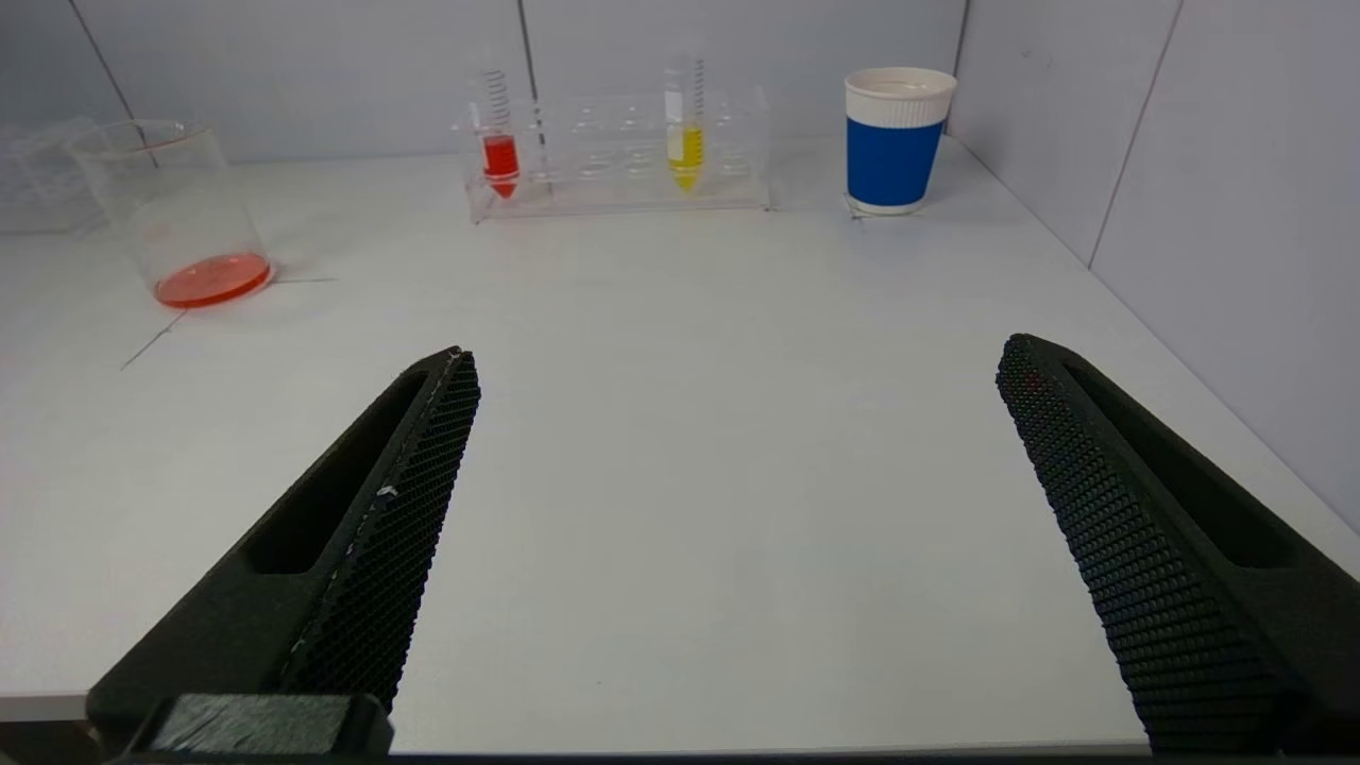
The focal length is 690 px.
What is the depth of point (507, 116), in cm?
53.1
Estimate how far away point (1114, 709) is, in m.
0.217
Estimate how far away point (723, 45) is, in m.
0.634
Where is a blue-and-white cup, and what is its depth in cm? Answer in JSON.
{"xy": [876, 134], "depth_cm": 48.6}
